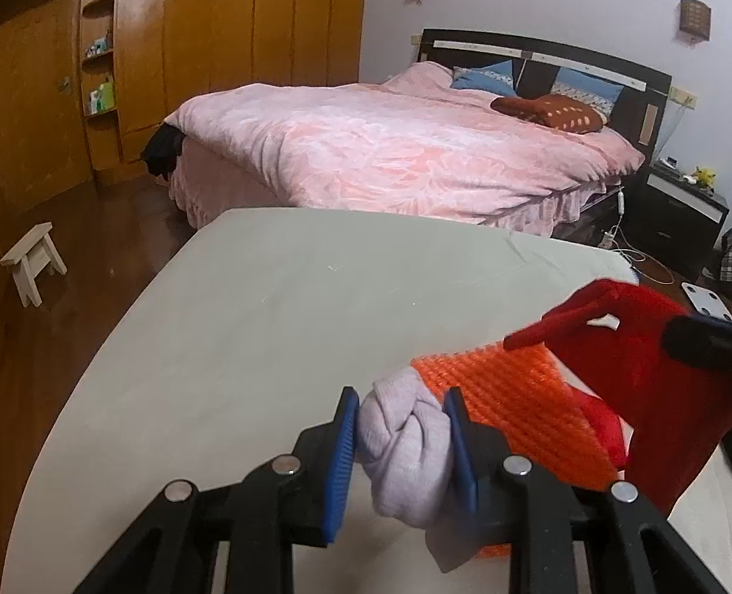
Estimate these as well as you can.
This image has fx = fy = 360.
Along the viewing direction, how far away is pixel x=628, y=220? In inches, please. 60.0
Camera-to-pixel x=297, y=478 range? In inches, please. 2.9
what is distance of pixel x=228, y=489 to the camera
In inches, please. 2.9
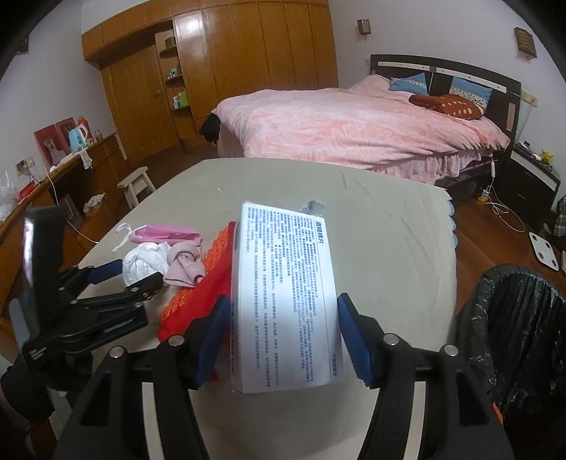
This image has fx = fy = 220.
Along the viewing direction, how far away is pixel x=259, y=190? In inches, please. 13.8
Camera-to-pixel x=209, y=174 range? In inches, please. 17.4
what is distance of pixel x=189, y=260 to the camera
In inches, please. 7.7
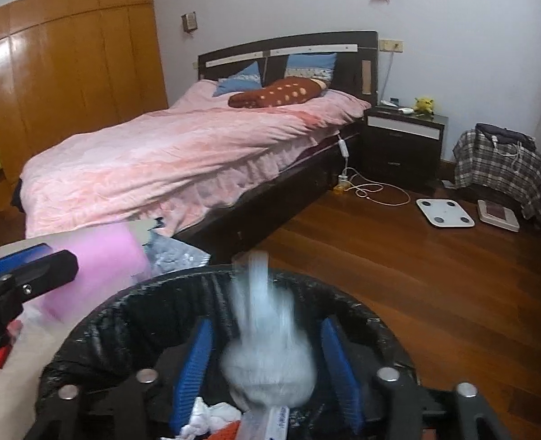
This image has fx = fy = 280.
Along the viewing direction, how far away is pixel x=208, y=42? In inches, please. 99.6
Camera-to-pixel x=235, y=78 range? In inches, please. 87.1
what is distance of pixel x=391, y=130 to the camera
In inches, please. 58.8
